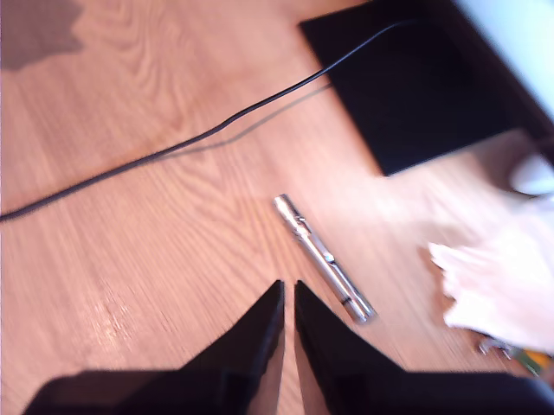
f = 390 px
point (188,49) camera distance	38.1 centimetres
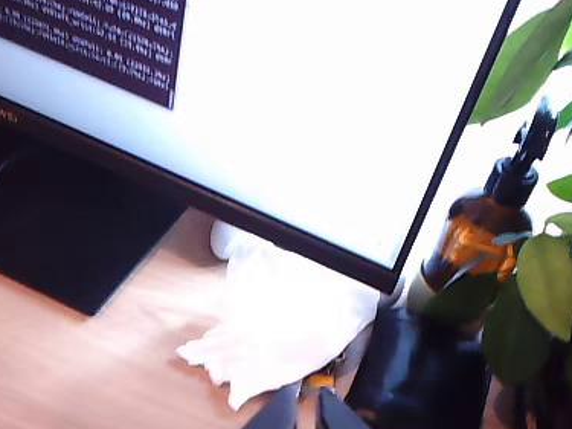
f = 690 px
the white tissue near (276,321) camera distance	47.4 centimetres
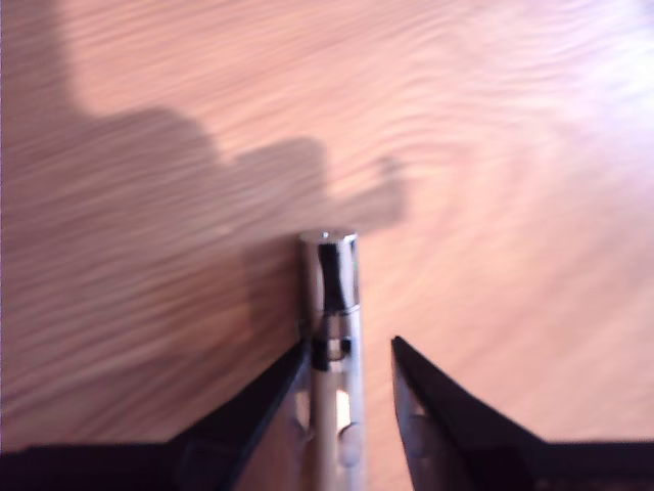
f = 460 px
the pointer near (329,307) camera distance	12.6 centimetres
